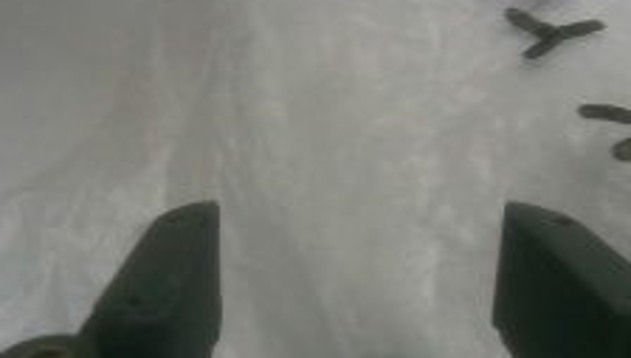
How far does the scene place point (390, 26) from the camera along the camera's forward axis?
0.599ft

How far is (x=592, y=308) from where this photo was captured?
75 millimetres

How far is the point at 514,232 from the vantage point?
9.5 cm

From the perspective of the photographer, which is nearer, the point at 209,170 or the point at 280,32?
the point at 209,170

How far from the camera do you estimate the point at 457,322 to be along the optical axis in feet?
0.451

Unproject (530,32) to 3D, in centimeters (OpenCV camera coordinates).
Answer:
(6.3, -4.2, 18.1)

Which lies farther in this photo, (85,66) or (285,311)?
(85,66)

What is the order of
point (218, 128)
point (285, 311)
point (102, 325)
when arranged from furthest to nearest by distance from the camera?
point (218, 128), point (285, 311), point (102, 325)

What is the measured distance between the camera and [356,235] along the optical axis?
0.149 metres

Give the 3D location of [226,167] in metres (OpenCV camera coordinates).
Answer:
(-0.023, -0.003, 0.158)

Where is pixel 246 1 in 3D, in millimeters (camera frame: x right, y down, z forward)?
(-21, -54, 188)

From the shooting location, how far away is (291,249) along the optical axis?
0.481 ft

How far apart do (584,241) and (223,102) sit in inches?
4.25

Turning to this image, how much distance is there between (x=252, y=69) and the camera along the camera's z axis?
0.574 feet

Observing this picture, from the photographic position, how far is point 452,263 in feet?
0.475

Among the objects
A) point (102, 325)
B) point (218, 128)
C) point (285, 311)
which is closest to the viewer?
point (102, 325)

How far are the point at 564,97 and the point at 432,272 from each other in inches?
2.56

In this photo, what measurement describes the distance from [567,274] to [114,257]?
10.5 cm

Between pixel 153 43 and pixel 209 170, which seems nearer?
pixel 209 170

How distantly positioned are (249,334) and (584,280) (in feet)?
0.262

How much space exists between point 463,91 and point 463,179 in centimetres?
2.8

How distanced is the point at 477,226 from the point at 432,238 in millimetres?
12

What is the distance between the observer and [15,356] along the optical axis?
0.066 m
